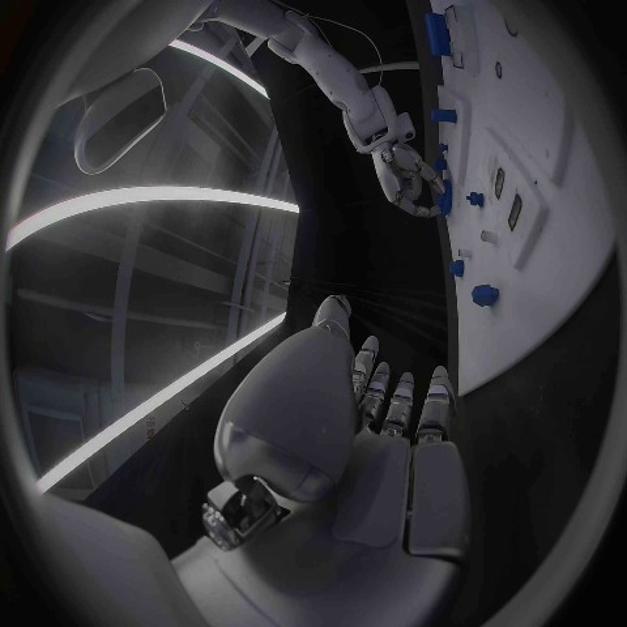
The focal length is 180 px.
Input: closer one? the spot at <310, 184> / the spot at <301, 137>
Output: the spot at <301, 137>
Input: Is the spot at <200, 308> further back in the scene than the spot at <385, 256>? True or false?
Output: true
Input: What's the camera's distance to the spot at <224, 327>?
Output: ~2.32 m
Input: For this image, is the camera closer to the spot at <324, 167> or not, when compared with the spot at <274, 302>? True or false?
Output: true
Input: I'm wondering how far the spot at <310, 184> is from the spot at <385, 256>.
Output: ~0.85 m
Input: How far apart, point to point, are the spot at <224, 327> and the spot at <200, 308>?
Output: ~0.41 m
